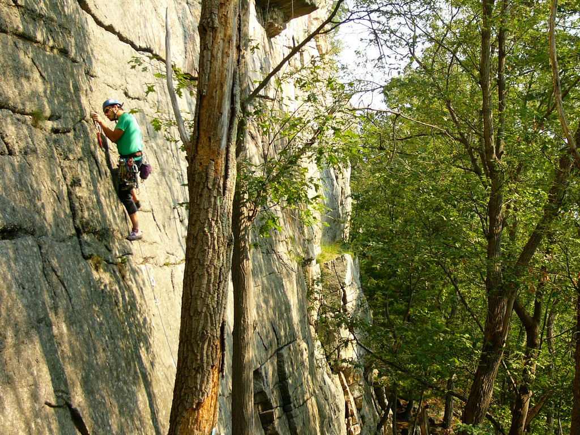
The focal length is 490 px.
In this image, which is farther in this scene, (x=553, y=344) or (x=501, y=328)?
(x=553, y=344)

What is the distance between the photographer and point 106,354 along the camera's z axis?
4930 mm

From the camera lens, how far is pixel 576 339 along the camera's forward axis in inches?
369

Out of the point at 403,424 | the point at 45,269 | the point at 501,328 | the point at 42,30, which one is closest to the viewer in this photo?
the point at 45,269

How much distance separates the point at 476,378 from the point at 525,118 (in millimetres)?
5825

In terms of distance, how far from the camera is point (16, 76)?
4.98m

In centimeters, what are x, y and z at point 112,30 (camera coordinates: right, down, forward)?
(-261, -275, 728)

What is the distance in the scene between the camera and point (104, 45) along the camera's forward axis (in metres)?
6.96

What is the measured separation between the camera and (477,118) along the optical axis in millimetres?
13141

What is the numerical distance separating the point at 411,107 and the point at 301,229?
4.37m

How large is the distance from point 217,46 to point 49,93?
221 centimetres

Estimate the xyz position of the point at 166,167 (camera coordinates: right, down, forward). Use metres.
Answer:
(-1.96, -0.79, 7.82)

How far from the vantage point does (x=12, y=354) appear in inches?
151

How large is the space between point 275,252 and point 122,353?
20.4 ft

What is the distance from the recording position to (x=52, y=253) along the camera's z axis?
4699mm

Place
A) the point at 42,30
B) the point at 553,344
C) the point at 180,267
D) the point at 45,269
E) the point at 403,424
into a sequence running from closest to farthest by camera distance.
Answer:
1. the point at 45,269
2. the point at 42,30
3. the point at 180,267
4. the point at 553,344
5. the point at 403,424

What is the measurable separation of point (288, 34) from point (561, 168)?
927cm

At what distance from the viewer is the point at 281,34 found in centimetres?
1512

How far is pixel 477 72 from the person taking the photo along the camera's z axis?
1414 cm

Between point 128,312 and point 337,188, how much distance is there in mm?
14466

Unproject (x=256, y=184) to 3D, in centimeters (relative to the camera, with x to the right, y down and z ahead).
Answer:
(-43, -43, 644)

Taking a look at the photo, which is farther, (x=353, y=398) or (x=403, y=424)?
(x=403, y=424)

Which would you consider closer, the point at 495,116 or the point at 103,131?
the point at 103,131
